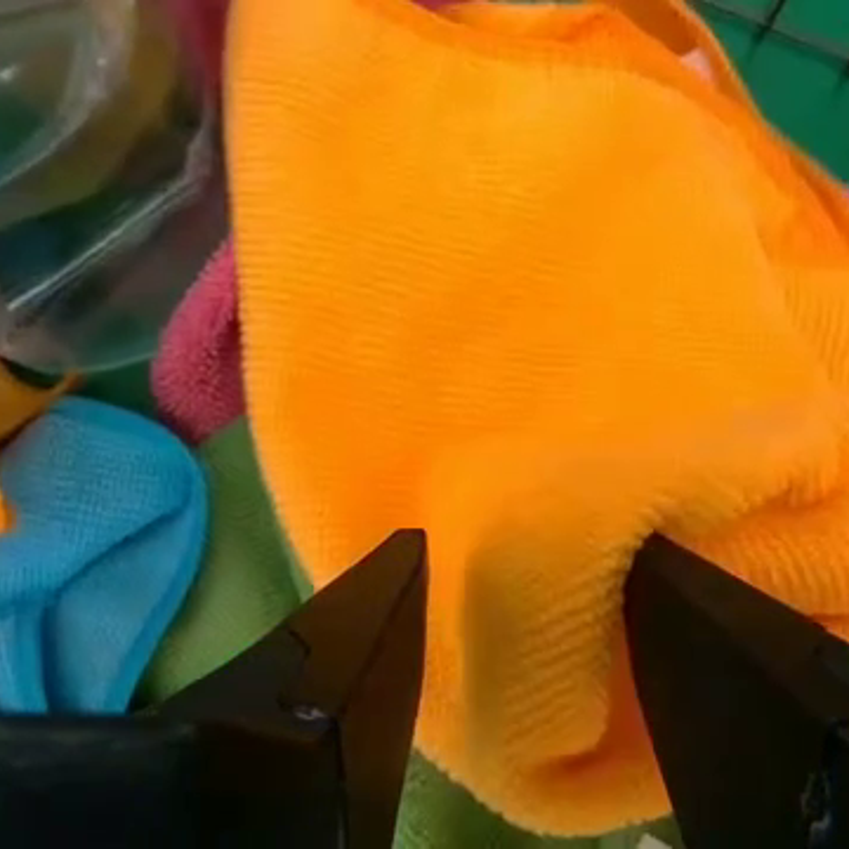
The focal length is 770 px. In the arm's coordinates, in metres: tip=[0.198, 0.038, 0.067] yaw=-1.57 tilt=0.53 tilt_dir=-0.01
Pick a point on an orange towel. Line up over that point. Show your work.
Orange towel: at (545, 425)
Going straight down, the gripper lands at: (504, 565)
Gap right in the image ≈ 0.008 m
Gap up in the image ≈ 0.021 m
Image right, in the arm's axes = (cos(yaw), sin(yaw)) = (cos(-1.57), sin(-1.57)) = (0.001, -1.000)
Image up, in the arm's axes = (-sin(yaw), cos(yaw)) = (1.000, 0.001)
Move = gap right × image right + gap up × image up = 0.008 × (0.001, -1.000) + 0.021 × (1.000, 0.001) = (0.021, -0.008) m
Goal = tip + move = (0.198, 0.038) + (0.021, -0.008) = (0.219, 0.030) m
Length of the move = √(0.021² + (-0.008)²) = 0.022 m
Already lined up (within 0.02 m)? 0.022 ≥ 0.02, so no
